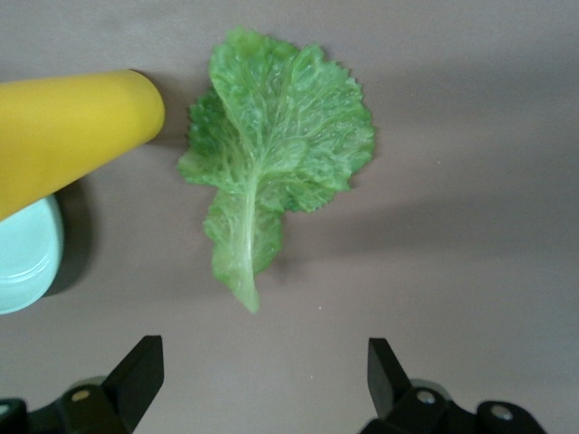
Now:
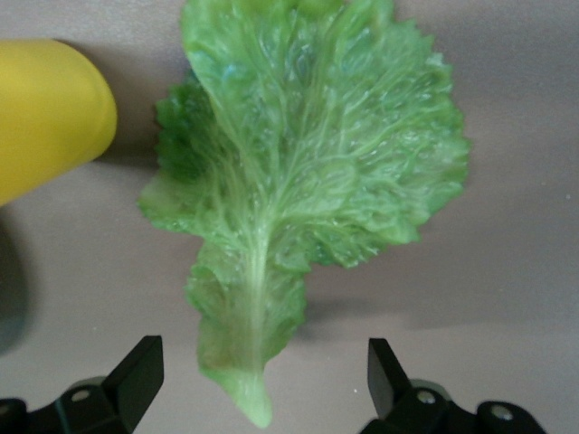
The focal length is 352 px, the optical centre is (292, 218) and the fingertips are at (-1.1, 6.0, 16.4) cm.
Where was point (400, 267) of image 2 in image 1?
[342, 211]
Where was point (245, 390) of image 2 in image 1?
[242, 285]
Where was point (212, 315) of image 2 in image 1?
[221, 239]
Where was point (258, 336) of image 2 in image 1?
[250, 250]
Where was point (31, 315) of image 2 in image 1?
[92, 255]
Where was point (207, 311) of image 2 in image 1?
[218, 237]
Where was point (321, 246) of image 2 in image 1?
[291, 197]
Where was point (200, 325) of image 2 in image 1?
[213, 248]
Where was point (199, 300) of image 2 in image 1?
[213, 230]
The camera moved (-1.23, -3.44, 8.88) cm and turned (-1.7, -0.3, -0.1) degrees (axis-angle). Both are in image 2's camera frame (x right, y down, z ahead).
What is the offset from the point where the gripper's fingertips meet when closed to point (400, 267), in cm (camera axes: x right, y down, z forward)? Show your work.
In image 1: (342, 211)
Lens distortion: small
Without the rotation = (342, 211) rotated by (1.7, 0.3, 0.1) degrees = (344, 201)
Disparity in y = 201 - 267 = -66 px
Pixels from centre = 201 - 218 = -17 px
Depth = (focal length × move down - pixels from centre × move ahead) / disparity = (352 × (-3.44) - (-17) × 8.88) / (-66) = (-1210.88 - (-150.96)) / (-66) = -1059.92 / (-66) = 16.1 cm
Right of the camera = (x - centre x) × depth / focal length = (400 - 292) × 16.1 / 352 = 4.9 cm
Down from the camera = (y - centre y) × depth / focal length = (267 - 218) × 16.1 / 352 = 2.2 cm
From the fingertips = (right, down, depth) - fingertips = (4.9, 2.2, 16.1) - (-1.1, 6.0, 16.4) = (6.0, -3.8, -0.3) cm
Would the fingertips close on that exact spot? no
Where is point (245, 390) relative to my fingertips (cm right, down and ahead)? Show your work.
In image 1: (242, 285)
Lens distortion: small
Without the rotation = (242, 285) rotated by (1.7, 0.3, 0.1) degrees = (244, 274)
Disparity in y = 274 - 390 = -116 px
Pixels from centre = 274 - 218 = 56 px
Depth = (focal length × move down - pixels from centre × move ahead) / disparity = (352 × (-3.44) - 56 × 8.88) / (-116) = (-1210.88 - 497.28) / (-116) = -1708.16 / (-116) = 14.7 cm
Right of the camera = (x - centre x) × depth / focal length = (245 - 292) × 14.7 / 352 = -2.0 cm
Down from the camera = (y - centre y) × depth / focal length = (390 - 218) × 14.7 / 352 = 7.2 cm
From the fingertips = (right, down, depth) - fingertips = (-2.0, 7.2, 14.7) - (-1.1, 6.0, 16.4) = (-0.9, 1.2, -1.7) cm
Would the fingertips close on that exact spot? maybe
